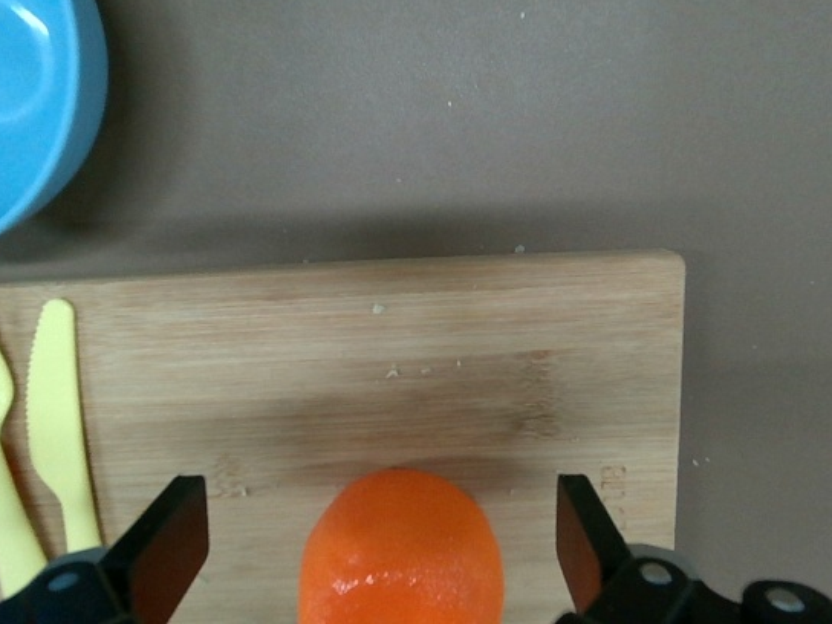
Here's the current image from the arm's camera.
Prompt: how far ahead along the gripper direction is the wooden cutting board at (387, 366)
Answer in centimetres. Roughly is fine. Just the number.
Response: 6

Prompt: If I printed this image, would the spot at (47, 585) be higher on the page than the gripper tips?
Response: no

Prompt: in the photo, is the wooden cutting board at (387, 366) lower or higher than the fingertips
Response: higher

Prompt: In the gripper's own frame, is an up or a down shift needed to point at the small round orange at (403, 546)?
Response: down

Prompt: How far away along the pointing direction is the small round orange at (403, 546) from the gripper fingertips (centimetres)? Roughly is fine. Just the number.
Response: 2

